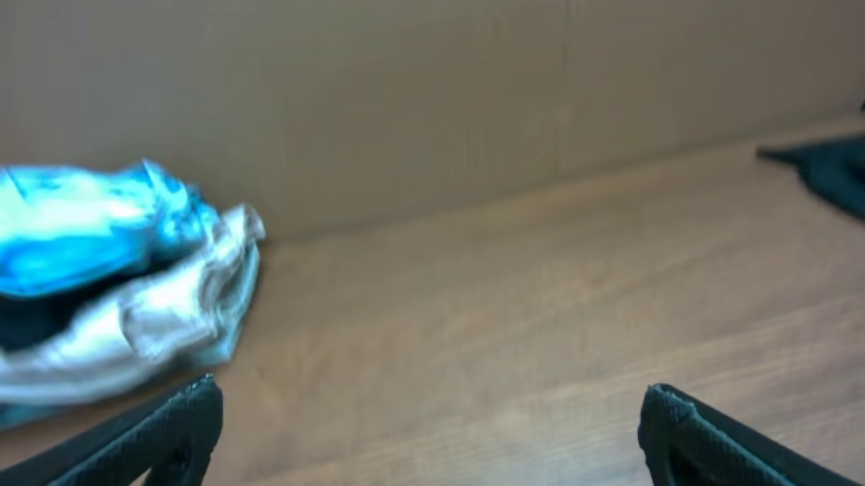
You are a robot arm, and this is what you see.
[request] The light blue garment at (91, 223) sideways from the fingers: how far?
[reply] Left 27.8 centimeters
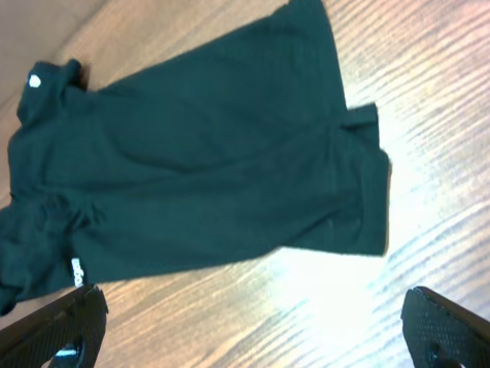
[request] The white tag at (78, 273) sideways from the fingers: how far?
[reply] Left 24.3 centimeters
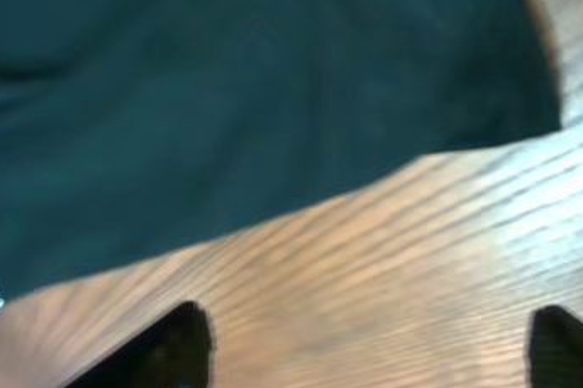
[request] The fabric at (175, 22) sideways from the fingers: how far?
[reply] Left 8.9 centimeters
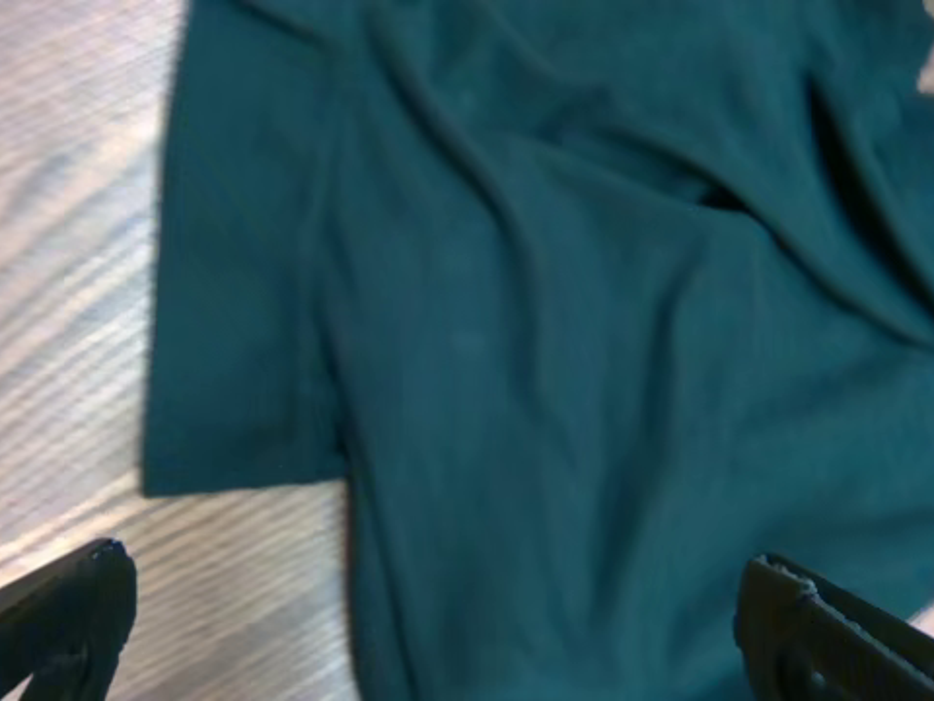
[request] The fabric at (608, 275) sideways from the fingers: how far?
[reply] Right 7.2 centimeters
